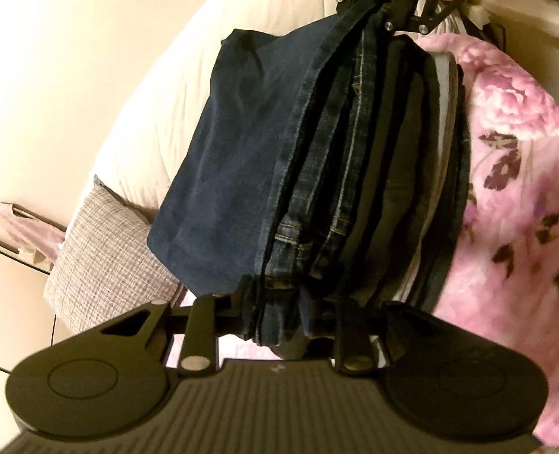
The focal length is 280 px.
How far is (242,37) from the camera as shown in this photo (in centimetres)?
30.3

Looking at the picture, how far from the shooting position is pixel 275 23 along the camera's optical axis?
0.333 m

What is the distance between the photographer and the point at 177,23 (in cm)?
48.1

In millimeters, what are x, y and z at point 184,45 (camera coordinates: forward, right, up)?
(417, -181, 342)

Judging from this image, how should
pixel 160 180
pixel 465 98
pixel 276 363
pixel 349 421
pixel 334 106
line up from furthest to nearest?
pixel 160 180
pixel 465 98
pixel 334 106
pixel 276 363
pixel 349 421

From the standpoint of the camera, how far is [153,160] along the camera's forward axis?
57.7 cm

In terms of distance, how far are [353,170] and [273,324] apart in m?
0.099

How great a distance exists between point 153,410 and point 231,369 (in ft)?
0.075

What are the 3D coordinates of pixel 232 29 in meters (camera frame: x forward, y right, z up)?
(0.361, -0.079, 0.322)

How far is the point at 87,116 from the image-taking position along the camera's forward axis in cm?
68.4

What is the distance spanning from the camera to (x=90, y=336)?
6.2 centimetres

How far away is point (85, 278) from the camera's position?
0.565 m

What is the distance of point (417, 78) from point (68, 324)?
0.870 m

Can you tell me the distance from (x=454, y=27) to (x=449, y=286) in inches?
17.37

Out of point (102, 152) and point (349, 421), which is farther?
point (102, 152)

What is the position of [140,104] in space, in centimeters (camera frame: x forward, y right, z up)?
(52.0, -31.5, 27.3)

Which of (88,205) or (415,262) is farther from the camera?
(88,205)

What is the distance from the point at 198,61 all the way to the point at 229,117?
0.868 feet

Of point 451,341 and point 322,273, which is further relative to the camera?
point 322,273

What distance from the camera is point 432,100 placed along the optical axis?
17.7cm

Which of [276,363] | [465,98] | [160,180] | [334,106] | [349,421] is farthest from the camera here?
[160,180]

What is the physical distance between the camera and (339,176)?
0.155m

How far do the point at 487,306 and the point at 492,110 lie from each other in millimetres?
193
